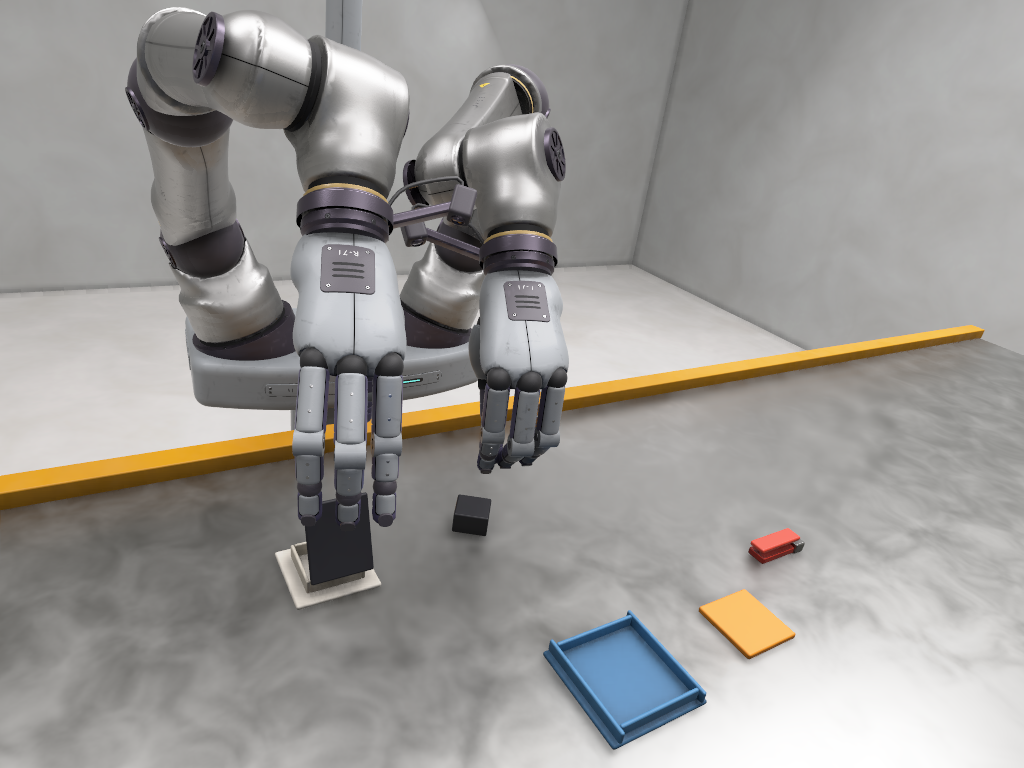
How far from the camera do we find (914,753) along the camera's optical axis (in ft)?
1.67

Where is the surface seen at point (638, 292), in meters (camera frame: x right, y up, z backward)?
(0.805, 0.583, -4.384)

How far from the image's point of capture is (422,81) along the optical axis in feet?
11.90

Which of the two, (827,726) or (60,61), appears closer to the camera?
(827,726)

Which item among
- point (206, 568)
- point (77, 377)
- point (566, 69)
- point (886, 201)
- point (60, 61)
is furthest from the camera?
point (566, 69)

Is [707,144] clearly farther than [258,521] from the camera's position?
Yes

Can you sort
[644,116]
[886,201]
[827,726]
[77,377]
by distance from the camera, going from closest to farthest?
[827,726]
[77,377]
[886,201]
[644,116]

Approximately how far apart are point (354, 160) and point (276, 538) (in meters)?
0.35

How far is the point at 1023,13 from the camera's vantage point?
2.79 meters

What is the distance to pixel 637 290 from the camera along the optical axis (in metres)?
4.42

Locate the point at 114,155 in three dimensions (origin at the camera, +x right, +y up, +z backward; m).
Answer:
(-1.777, 1.022, -3.079)

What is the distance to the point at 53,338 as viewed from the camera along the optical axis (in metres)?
2.77

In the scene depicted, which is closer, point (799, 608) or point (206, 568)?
point (206, 568)

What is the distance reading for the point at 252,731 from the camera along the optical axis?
1.494ft

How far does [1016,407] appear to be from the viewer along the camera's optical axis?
1.15m

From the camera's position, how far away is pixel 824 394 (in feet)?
3.57

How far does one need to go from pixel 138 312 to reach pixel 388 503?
313.8 cm

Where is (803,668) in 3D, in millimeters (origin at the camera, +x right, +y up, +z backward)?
(241, -235, -569)

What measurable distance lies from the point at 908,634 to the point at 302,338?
0.58 metres

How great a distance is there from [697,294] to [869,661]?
4.07 meters

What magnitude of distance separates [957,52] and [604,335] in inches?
78.09

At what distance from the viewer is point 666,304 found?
4.24 meters

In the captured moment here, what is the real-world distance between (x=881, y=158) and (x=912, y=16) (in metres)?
0.62
